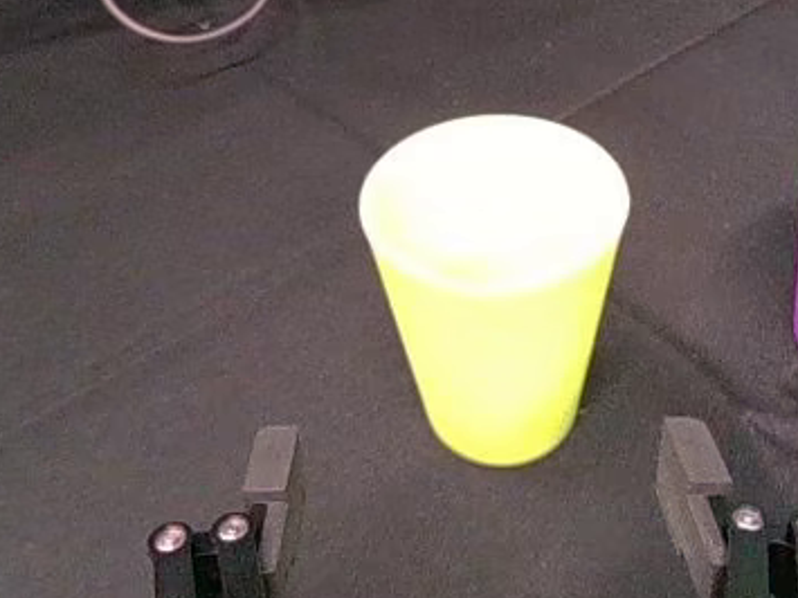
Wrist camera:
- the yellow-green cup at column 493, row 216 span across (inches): 2.2
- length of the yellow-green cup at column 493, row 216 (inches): 3.6
